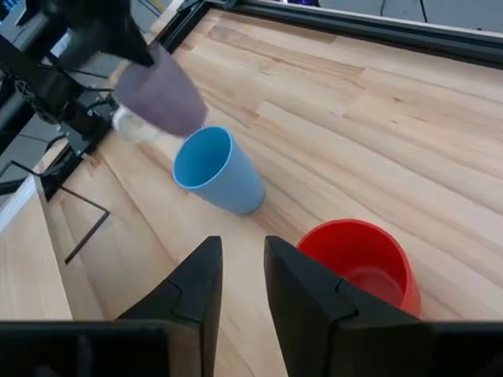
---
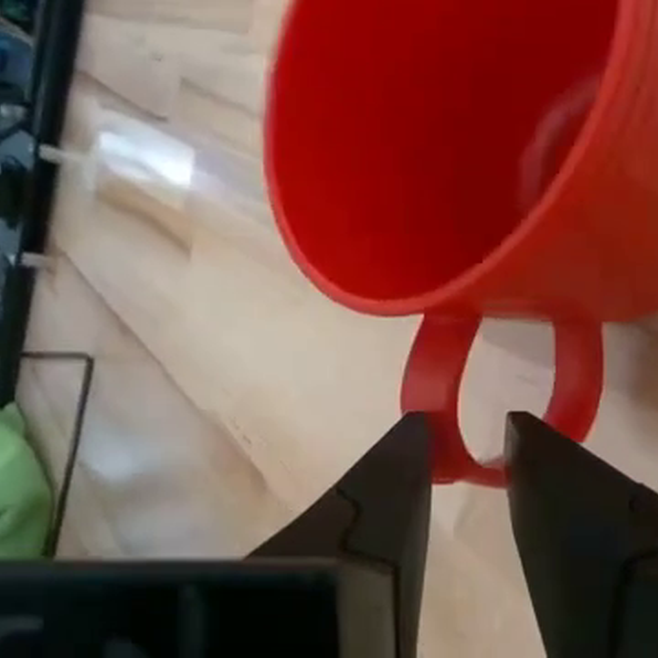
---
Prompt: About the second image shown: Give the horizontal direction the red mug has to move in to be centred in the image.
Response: left

